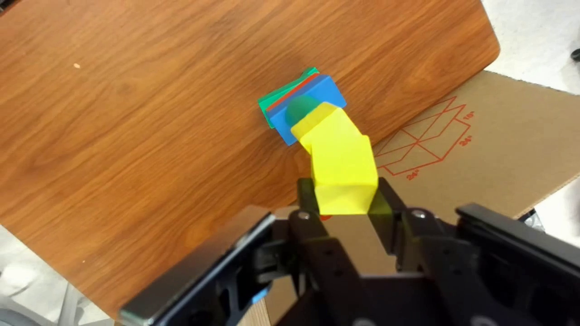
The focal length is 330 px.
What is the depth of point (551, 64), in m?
1.28
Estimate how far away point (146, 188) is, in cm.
38.9
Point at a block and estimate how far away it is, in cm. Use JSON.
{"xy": [345, 175], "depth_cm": 16.4}
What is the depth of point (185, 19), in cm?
34.4
